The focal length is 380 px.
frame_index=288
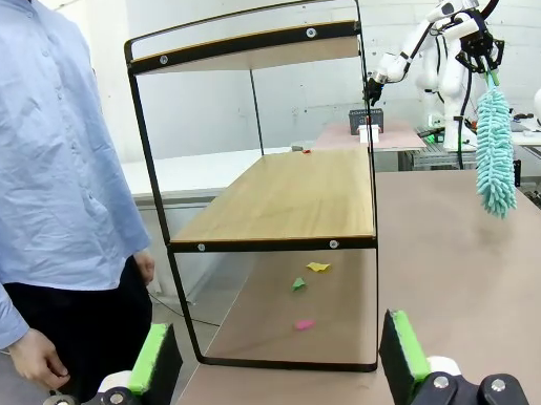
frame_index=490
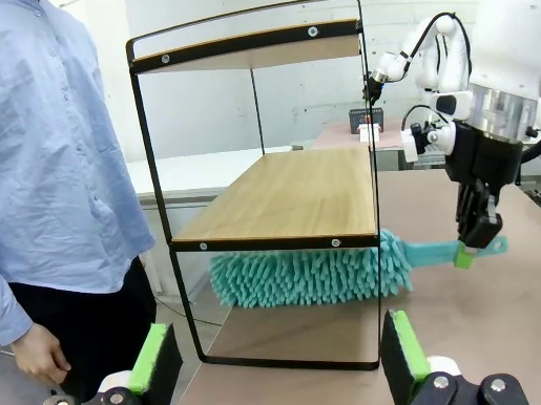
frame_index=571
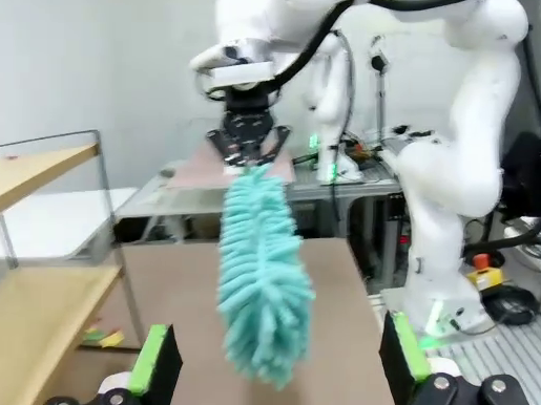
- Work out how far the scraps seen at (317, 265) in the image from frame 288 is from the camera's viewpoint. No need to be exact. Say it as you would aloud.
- Six hundred fourteen millimetres
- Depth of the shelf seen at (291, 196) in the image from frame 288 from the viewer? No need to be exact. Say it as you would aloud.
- Four hundred fifty-nine millimetres
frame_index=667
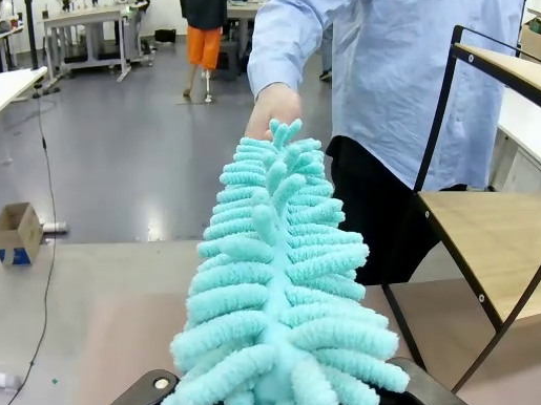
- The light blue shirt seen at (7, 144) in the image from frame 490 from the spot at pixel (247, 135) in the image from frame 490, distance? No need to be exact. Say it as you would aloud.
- Three thousand one hundred fifty-one millimetres
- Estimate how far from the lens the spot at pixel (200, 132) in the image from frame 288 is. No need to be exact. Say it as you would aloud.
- Two thousand five hundred eighty-three millimetres
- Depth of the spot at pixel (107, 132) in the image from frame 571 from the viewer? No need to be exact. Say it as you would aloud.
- Two thousand eight hundred ninety-one millimetres
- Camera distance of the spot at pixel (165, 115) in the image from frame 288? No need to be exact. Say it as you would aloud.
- Two thousand one hundred forty-six millimetres
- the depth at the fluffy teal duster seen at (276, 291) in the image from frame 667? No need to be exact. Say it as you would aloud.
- One hundred four millimetres
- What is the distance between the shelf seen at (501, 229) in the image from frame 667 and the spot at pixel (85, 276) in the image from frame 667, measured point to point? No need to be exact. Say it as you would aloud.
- One thousand seven hundred three millimetres
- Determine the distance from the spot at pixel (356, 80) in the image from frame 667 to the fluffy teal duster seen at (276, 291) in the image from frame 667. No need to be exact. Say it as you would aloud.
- Six hundred fifty-six millimetres
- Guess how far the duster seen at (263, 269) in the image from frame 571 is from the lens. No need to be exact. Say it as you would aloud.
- Two hundred sixty-eight millimetres
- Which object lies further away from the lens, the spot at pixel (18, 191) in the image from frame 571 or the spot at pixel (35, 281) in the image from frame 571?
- The spot at pixel (35, 281) in the image from frame 571
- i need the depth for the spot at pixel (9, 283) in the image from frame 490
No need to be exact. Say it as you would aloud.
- Five hundred forty millimetres
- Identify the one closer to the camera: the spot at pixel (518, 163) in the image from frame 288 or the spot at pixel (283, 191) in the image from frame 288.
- The spot at pixel (283, 191) in the image from frame 288
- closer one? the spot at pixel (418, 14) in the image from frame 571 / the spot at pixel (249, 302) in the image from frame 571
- The spot at pixel (249, 302) in the image from frame 571
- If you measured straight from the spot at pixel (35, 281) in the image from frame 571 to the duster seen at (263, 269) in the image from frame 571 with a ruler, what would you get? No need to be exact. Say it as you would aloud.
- Four hundred four millimetres
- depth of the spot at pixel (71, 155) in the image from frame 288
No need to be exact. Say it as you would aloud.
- Five hundred seventy-seven millimetres
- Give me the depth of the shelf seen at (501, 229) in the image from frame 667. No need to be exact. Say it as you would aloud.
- Three hundred eighty-one millimetres
